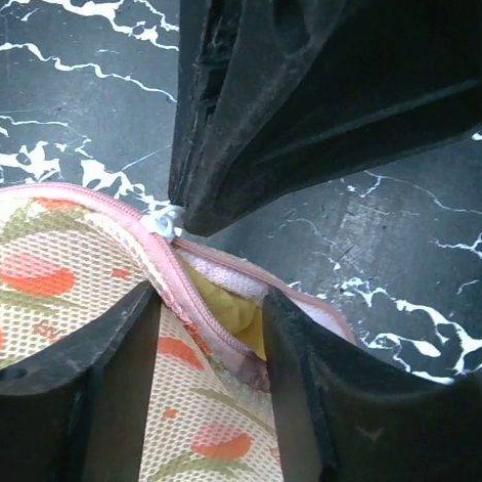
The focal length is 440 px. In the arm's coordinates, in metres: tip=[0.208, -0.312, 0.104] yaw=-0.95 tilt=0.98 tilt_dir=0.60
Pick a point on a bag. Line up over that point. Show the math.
Bag: pixel (43, 249)
Going straight down, the gripper lands at: (209, 296)
Offset right in the image ≈ -0.053 m
Offset up in the image ≈ 0.015 m
Image right, in the arm's axes = (cos(yaw), sin(yaw)) = (cos(-0.95), sin(-0.95)) = (0.582, -0.813)
Image up, in the arm's axes = (-sin(yaw), cos(yaw)) = (0.813, 0.582)
Move = offset right × image right + offset up × image up = -0.053 × (0.582, -0.813) + 0.015 × (0.813, 0.582) = (-0.019, 0.052) m
Target = tip + move = (0.208, -0.312) + (-0.019, 0.052) = (0.189, -0.260) m
Distance to move = √((-0.019)² + 0.052²) = 0.055 m
Lined up to begin with (within 0.02 m)? 0.055 ≥ 0.02, so no
